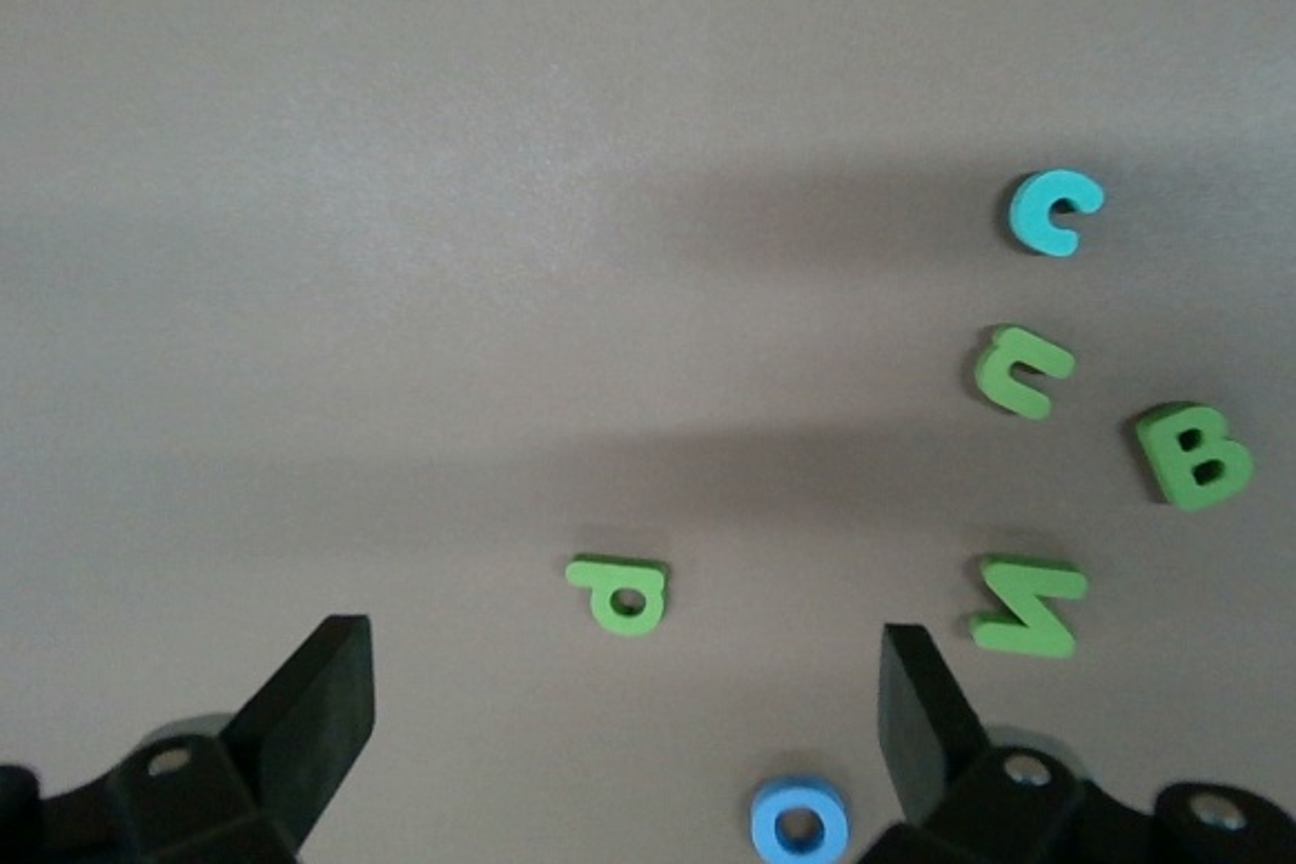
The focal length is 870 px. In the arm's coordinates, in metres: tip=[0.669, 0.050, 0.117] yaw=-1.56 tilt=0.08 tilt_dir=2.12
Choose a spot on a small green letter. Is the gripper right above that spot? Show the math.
Small green letter: at (609, 575)
Spot straight below the gripper: (674, 483)
Error right in the picture ≈ -0.021 m
Error up in the picture ≈ -0.030 m
Picture right, in the arm's axes = (cos(yaw), sin(yaw)) = (cos(-1.56), sin(-1.56)) = (0.011, -1.000)
Picture up, in the arm's axes = (-sin(yaw), cos(yaw)) = (1.000, 0.011)
Move = error right × picture right + error up × picture up = -0.021 × (0.011, -1.000) + (-0.030) × (1.000, 0.011) = (-0.030, 0.021) m
Target = tip + move = (0.669, 0.050) + (-0.030, 0.021) = (0.639, 0.071) m
Length of the move = √((-0.030)² + 0.021²) = 0.037 m
Lined up (within 0.02 m)? 0.037 ≥ 0.02, so no
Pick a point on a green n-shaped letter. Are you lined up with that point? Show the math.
Green n-shaped letter: at (1023, 584)
Spot straight below the gripper: (674, 483)
Error right in the picture ≈ 0.111 m
Error up in the picture ≈ -0.030 m
Picture right, in the arm's axes = (cos(yaw), sin(yaw)) = (cos(-1.56), sin(-1.56)) = (0.011, -1.000)
Picture up, in the arm's axes = (-sin(yaw), cos(yaw)) = (1.000, 0.011)
Move = error right × picture right + error up × picture up = 0.111 × (0.011, -1.000) + (-0.030) × (1.000, 0.011) = (-0.029, -0.111) m
Target = tip + move = (0.669, 0.050) + (-0.029, -0.111) = (0.640, -0.061) m
Length of the move = √((-0.029)² + (-0.111)²) = 0.115 m
Lined up (within 0.02 m)? 0.115 ≥ 0.02, so no
